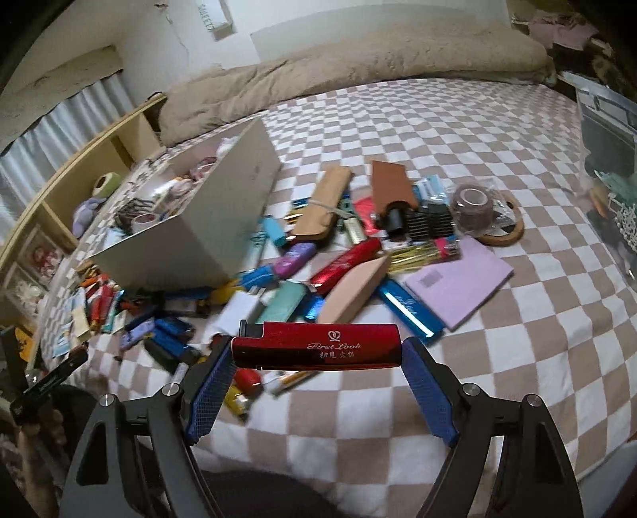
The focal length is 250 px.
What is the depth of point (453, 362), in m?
0.158
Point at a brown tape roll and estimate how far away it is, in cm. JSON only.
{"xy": [473, 207], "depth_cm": 20.4}
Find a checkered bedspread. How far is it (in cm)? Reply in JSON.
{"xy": [397, 414], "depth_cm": 14.8}
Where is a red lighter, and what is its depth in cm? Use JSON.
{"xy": [317, 346], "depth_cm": 10.6}
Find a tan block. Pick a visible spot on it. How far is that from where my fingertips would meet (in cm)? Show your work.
Where the fingertips would meet: pixel (322, 342), depth ≈ 12.9 cm
Tan block: pixel (352, 293), depth ≈ 20.8 cm
Ahead = object depth - fingertip depth = 20.8 - 12.9 = 7.9 cm
Right of the fingertips ≈ 2.6 cm
Down from the fingertips ≈ -2.0 cm
Distance = √(ahead² + right² + down²) = √(7.9² + 2.6² + (-2.0)²) = 8.6 cm
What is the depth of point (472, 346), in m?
0.160
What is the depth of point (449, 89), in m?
0.550
